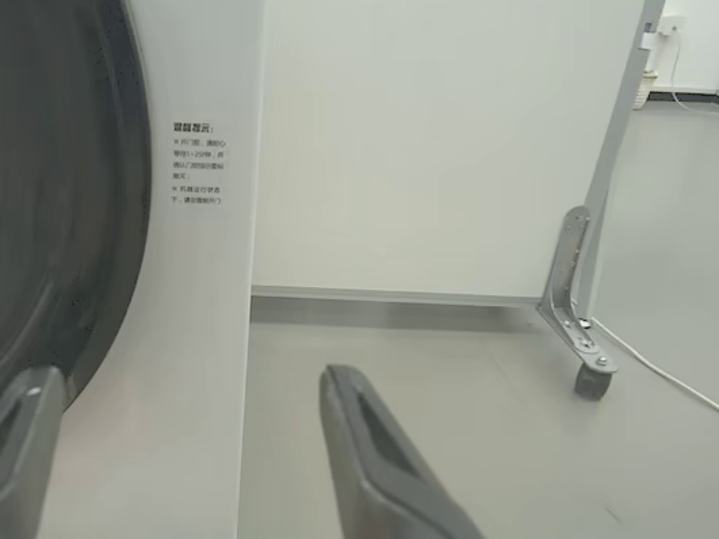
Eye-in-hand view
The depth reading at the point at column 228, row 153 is 39.1 centimetres.
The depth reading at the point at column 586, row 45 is 105.0 centimetres.
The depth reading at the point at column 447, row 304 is 117.3 centimetres.
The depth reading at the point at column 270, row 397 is 97.0 centimetres.
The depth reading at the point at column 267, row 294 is 109.0 centimetres.
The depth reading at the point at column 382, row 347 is 114.9 centimetres.
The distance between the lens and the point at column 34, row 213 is 35.7 centimetres.
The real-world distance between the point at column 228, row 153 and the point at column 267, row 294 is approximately 71.1 centimetres.
